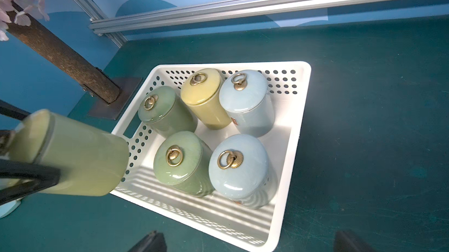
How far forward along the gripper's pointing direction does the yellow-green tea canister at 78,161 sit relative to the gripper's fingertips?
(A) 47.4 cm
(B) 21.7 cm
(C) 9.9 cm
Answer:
(C) 9.9 cm
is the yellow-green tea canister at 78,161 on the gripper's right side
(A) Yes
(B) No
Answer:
(B) No
